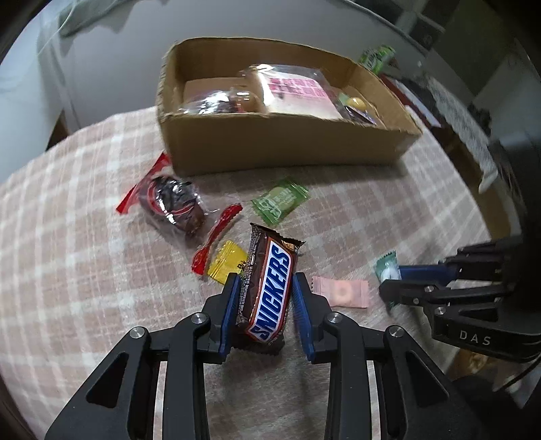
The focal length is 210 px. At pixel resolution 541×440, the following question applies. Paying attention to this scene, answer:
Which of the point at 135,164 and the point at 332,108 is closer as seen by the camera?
the point at 135,164

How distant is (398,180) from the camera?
8.49 inches

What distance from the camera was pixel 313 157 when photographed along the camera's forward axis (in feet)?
0.568

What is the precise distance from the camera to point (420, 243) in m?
0.184

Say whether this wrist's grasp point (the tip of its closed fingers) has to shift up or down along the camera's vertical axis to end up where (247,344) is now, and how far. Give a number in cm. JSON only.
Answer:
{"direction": "down", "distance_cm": 3.1}

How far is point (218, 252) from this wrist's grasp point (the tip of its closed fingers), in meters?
0.037

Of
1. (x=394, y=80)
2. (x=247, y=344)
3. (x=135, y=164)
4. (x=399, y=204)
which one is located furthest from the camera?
(x=394, y=80)

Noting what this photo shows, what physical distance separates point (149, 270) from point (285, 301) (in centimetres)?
9.3

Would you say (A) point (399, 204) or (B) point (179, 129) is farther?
(A) point (399, 204)

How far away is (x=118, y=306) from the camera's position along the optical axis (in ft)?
0.354

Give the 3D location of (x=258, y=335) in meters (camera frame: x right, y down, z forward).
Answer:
(-0.004, 0.059, 0.100)

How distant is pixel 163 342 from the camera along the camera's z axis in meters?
0.066

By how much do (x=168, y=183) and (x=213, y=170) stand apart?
0.156 feet

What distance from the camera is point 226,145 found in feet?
0.432

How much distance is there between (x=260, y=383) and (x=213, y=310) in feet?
0.234

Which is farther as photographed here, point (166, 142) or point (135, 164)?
point (135, 164)

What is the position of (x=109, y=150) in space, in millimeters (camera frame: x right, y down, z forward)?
(-153, -73, 151)

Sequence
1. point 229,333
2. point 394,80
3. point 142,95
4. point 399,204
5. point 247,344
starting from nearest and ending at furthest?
point 229,333
point 247,344
point 399,204
point 142,95
point 394,80

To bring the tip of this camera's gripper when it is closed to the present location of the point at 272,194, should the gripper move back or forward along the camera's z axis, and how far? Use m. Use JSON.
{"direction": "forward", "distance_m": 0.032}

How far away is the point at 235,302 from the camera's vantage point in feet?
0.320

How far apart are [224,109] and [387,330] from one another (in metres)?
0.180

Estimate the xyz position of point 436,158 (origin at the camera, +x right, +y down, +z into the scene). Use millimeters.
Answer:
(319, -126, 280)

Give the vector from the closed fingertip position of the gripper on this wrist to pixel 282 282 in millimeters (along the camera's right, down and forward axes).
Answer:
(9, -3, -17)

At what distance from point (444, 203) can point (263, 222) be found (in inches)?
11.22

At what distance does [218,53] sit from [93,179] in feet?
0.655

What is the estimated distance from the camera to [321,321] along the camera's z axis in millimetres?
79

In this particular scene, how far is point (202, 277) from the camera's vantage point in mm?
131
